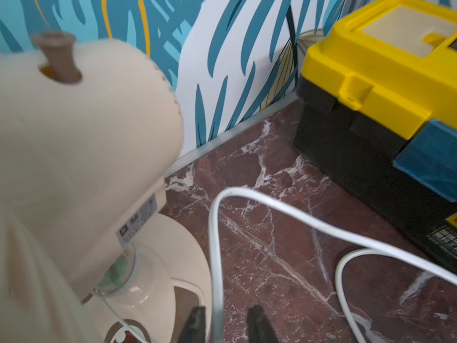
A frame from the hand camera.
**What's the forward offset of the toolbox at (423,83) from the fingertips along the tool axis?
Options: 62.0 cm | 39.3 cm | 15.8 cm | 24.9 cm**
15.8 cm

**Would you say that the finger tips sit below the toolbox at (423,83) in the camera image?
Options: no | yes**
yes

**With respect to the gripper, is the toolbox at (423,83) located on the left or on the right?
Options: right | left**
right

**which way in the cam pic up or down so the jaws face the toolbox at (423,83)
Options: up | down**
up

